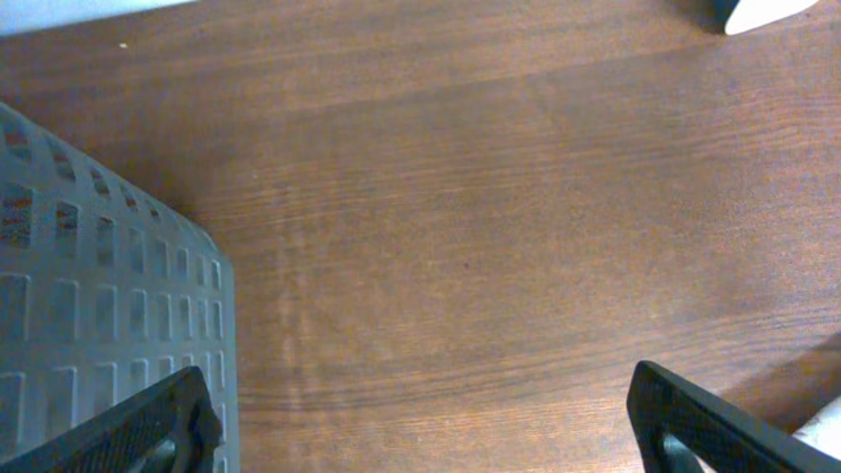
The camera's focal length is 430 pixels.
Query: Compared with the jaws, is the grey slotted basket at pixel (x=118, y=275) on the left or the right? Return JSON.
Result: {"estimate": "left"}
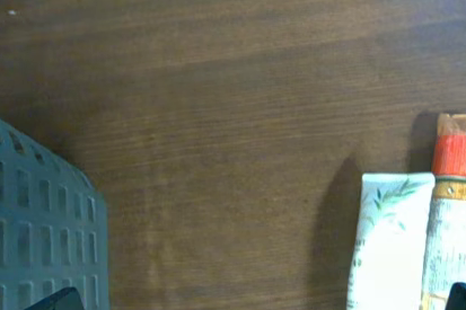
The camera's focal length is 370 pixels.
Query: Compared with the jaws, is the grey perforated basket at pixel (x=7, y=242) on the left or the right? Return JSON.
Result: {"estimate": "left"}
